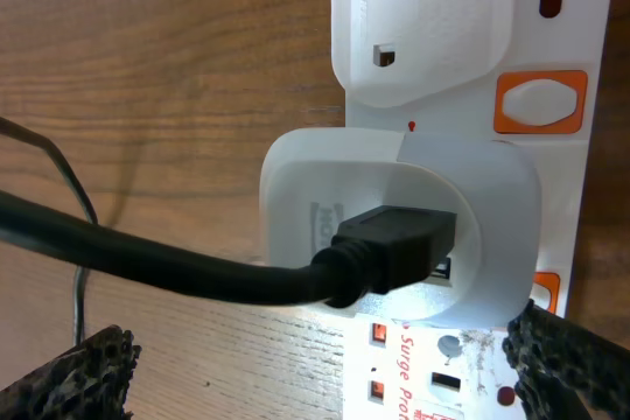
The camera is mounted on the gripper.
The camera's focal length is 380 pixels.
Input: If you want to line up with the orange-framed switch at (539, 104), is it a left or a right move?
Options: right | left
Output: right
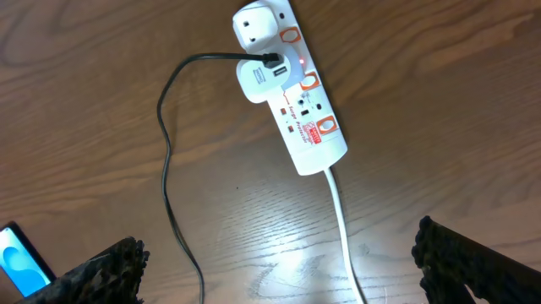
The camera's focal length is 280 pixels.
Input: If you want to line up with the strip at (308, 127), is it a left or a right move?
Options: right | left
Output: right
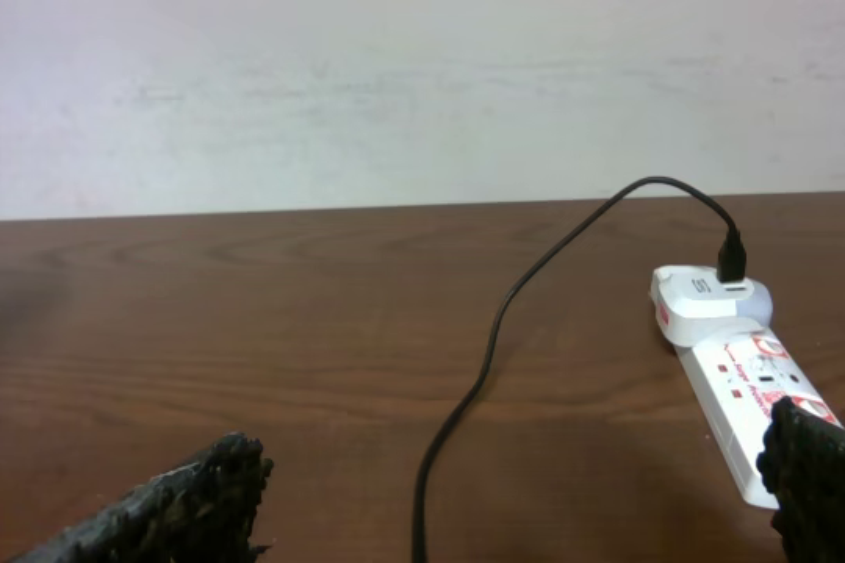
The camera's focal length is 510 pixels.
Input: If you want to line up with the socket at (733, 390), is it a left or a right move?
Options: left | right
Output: right
